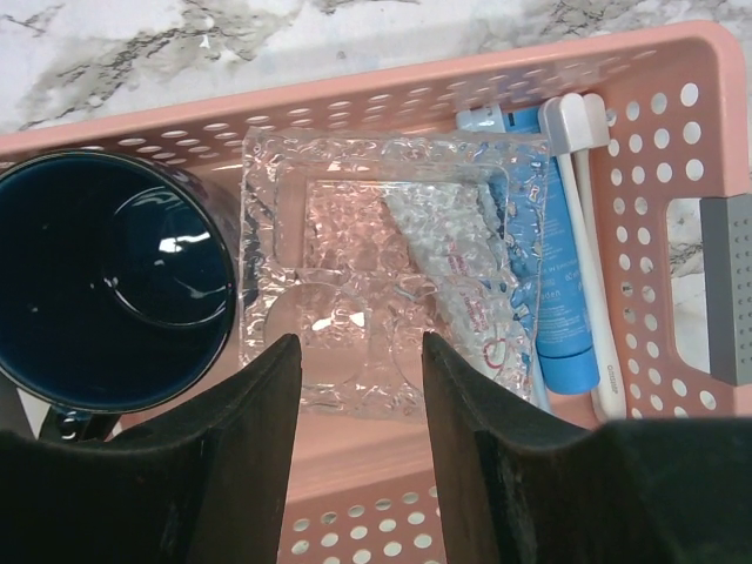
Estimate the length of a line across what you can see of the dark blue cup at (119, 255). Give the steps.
Actual size ≈ 8.7 cm
Opposite edges: (119, 155), (119, 413)
Size in pixels = 413 − 155 = 258 px
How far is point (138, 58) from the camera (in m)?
0.219
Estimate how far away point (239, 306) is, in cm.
16.3
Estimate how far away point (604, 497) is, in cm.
3.5
